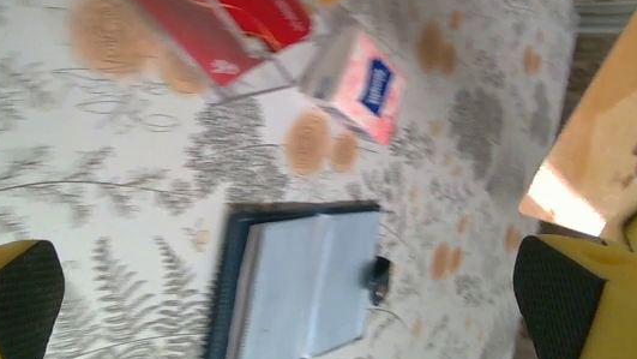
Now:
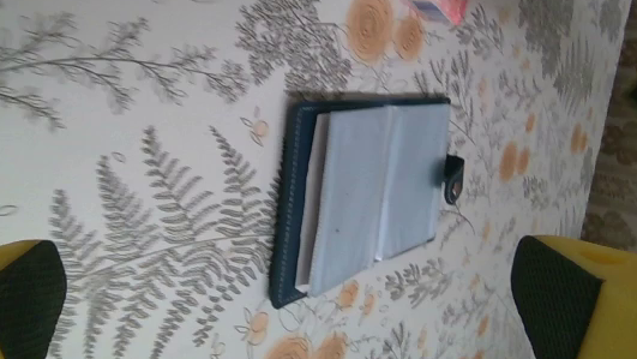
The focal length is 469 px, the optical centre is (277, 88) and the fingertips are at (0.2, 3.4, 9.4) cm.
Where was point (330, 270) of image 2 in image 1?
out of view
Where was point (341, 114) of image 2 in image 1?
[273, 225]
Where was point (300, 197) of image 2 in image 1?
[231, 300]
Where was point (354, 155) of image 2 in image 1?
[285, 261]
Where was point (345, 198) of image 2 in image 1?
[274, 300]
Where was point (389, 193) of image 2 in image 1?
[319, 295]
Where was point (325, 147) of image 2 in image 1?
[256, 254]
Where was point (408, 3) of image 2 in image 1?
[343, 124]
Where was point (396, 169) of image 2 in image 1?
[325, 273]
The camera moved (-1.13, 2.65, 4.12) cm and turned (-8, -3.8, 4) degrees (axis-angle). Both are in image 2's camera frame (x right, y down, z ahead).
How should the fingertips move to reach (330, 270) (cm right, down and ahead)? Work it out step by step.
In image 1: out of view, so can't triangulate
Estimated depth: about 24.3 cm
Right of the camera = (x - centre x) * depth / focal length = (330 - 277) * 24.3 / 469 = 2.7 cm
Down from the camera = (y - centre y) * depth / focal length = (270 - 88) * 24.3 / 469 = 9.4 cm
Offset = (right, down, depth) - fingertips = (2.7, 9.4, 24.3) - (0.2, 3.4, 9.4) = (2.5, 6.0, 14.9) cm
Between the fingers? no
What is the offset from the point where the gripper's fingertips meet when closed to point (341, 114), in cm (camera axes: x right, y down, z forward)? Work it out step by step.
In image 1: (273, 225)
Lens distortion: small
Without the rotation = (273, 225) rotated by (8, 3.8, -4) degrees = (311, 155)
Parallax in y = 155 - 114 = 41 px
Pixels from centre = 155 - 88 = 67 px
Depth = (focal length * move down - pixels from centre * move ahead) / parallax = (469 * 2.65 - 67 * 4.12) / 41 = (1242.85 - 276.04) / 41 = 966.81 / 41 = 23.6 cm
Right of the camera = (x - centre x) * depth / focal length = (341 - 277) * 23.6 / 469 = 3.2 cm
Down from the camera = (y - centre y) * depth / focal length = (114 - 88) * 23.6 / 469 = 1.3 cm
Offset = (right, down, depth) - fingertips = (3.2, 1.3, 23.6) - (0.2, 3.4, 9.4) = (3.0, -2.1, 14.2) cm
Between the fingers? no
